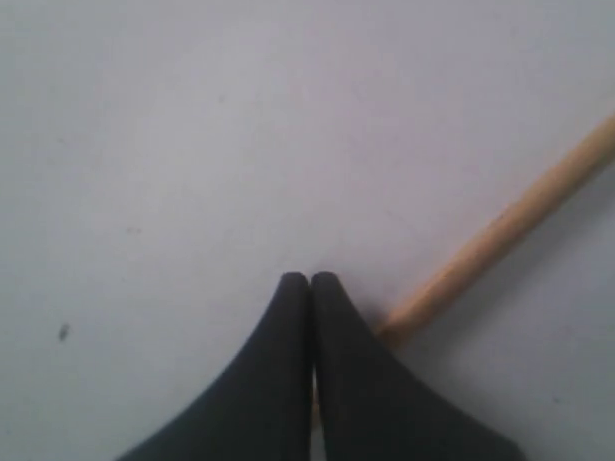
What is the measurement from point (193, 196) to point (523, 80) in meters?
0.095

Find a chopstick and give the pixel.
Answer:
(503, 228)

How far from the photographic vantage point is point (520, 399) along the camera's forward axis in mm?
125

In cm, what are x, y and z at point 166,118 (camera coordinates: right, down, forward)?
(-4.2, -3.3, 14.5)

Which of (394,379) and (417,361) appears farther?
(417,361)

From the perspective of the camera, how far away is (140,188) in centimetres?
14.6

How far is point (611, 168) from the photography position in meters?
0.124

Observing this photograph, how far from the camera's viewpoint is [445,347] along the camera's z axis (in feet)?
0.421

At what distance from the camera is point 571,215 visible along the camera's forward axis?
0.413 feet

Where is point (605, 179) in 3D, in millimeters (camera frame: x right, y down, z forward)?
(74, -13, 125)

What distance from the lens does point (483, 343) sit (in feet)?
0.414

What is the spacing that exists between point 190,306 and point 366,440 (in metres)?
0.091

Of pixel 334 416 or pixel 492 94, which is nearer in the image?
pixel 334 416

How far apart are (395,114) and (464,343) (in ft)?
0.205

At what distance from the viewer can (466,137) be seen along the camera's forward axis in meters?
0.131

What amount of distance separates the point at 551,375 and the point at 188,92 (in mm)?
123

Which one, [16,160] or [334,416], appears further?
[16,160]

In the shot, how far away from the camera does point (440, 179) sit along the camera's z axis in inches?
5.18
